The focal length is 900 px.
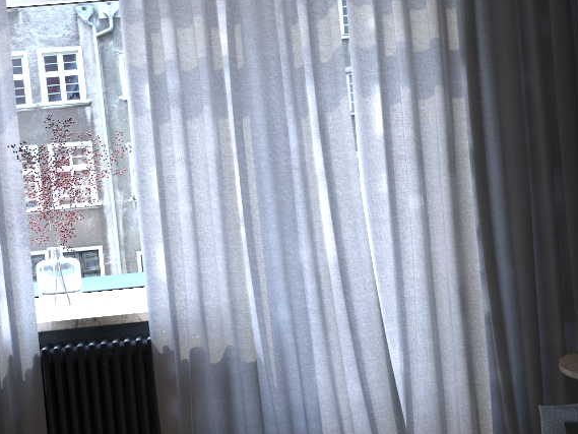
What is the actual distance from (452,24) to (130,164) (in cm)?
146

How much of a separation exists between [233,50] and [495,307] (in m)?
1.45

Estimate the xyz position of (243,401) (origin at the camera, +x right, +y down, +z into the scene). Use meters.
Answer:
(-0.18, 0.73, 3.54)

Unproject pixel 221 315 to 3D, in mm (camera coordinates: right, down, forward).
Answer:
(-265, 388, 3539)

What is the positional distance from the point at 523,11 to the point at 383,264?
45.3 inches

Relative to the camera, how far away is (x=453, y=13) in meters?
3.57

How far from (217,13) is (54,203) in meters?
1.10

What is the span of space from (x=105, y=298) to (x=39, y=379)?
496mm

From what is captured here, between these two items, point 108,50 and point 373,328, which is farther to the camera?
point 108,50

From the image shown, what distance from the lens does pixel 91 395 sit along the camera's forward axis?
3648 millimetres

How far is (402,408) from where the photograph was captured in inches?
143

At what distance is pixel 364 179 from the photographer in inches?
142

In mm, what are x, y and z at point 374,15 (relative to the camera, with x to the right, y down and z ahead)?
(336, -793, 3574)

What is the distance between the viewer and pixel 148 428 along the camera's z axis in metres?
3.55

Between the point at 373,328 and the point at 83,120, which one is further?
the point at 83,120

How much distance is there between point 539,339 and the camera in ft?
12.1

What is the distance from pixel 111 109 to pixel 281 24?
0.86 m

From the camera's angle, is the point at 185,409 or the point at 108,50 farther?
the point at 108,50

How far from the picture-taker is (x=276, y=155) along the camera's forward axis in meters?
3.51

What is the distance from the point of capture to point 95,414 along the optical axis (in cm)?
353

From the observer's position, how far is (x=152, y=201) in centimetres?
350
